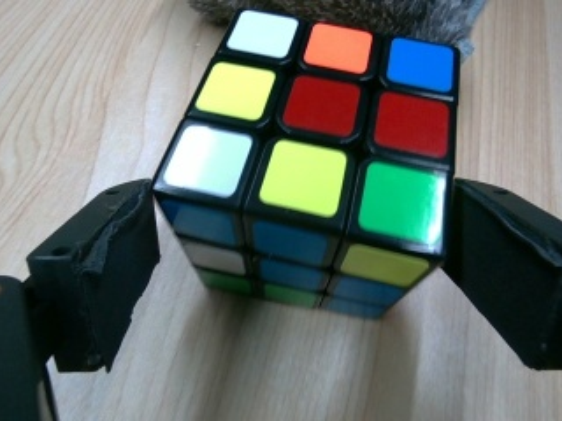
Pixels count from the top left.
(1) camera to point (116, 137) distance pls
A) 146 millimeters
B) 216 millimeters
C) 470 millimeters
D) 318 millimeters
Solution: A
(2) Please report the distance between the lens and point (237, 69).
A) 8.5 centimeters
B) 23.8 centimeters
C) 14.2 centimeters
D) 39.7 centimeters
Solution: A
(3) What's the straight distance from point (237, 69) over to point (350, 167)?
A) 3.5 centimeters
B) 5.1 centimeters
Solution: A
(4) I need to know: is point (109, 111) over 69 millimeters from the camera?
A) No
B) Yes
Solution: B
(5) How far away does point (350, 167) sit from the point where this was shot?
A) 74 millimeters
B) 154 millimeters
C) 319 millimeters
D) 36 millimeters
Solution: A
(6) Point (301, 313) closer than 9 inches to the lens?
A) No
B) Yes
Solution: B
